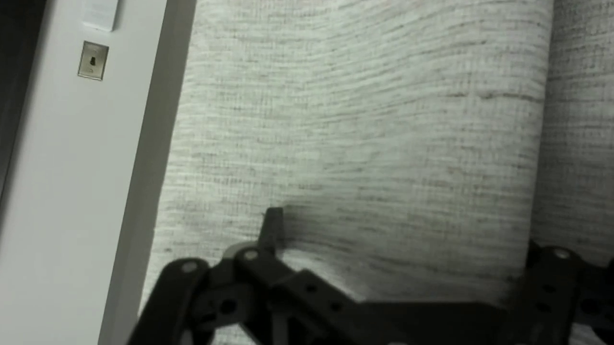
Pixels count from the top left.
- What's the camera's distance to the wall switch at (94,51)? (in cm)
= 111.3
